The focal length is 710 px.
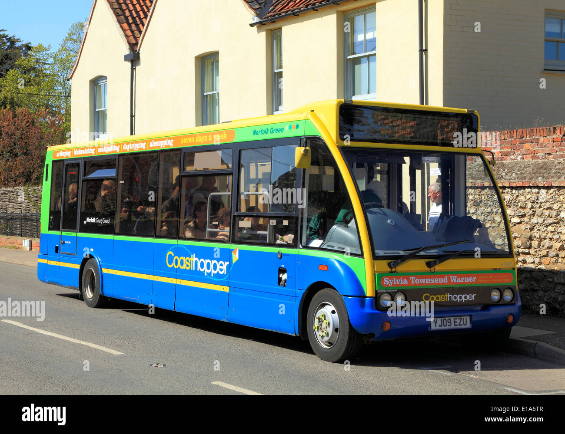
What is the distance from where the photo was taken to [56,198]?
44.9ft

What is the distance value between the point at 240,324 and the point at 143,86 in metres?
14.4

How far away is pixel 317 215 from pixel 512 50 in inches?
336

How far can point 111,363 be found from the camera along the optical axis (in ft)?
25.4

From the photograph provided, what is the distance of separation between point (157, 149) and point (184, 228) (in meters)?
1.54

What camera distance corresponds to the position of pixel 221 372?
7.39m

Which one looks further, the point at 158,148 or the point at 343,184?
the point at 158,148

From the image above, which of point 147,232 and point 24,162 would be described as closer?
point 147,232

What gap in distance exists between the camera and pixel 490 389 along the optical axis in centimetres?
683

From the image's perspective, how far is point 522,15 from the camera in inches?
580

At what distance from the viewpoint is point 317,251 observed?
8062mm

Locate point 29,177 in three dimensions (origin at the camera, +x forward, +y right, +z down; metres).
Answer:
(46.69, -16.68, -2.62)

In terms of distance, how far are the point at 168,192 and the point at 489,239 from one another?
4835mm

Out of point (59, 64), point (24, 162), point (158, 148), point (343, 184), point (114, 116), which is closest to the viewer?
point (343, 184)

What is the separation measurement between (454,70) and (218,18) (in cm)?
777

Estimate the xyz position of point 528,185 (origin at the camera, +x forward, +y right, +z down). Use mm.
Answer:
(11117, 3855, -494)

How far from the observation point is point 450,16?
1383 centimetres

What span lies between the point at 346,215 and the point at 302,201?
2.31 ft

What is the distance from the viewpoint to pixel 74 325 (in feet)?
34.2

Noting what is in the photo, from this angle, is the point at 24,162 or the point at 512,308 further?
the point at 24,162

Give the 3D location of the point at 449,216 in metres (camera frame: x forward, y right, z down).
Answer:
(8.26, 1.94, -0.01)

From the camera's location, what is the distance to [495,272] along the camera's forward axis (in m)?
8.15
